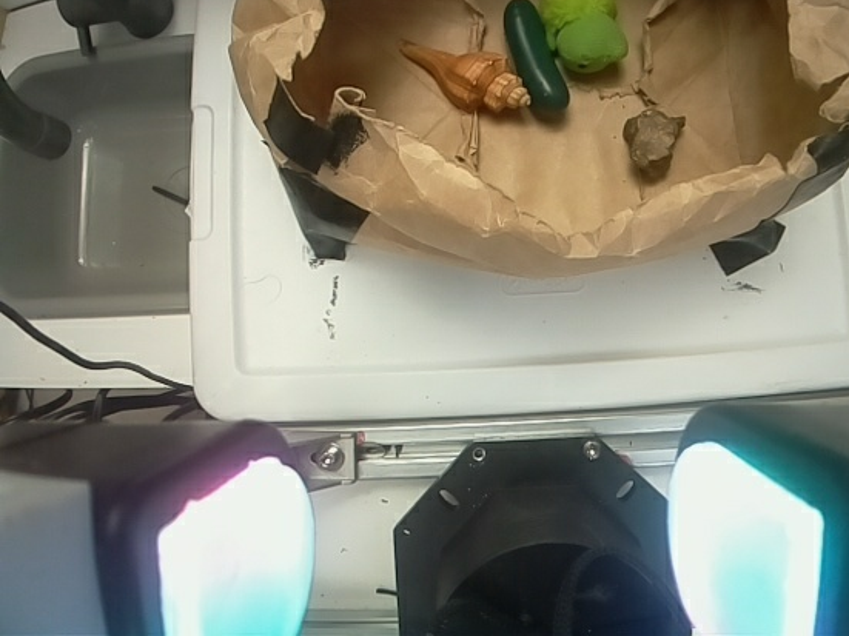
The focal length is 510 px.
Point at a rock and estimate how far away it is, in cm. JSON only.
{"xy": [657, 139], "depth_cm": 27.0}
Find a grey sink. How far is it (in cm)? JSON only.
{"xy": [94, 173], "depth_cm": 38.0}
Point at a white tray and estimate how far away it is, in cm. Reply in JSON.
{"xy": [540, 344], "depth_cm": 28.5}
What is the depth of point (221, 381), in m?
0.290
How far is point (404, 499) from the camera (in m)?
0.284
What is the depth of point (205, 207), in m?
0.298
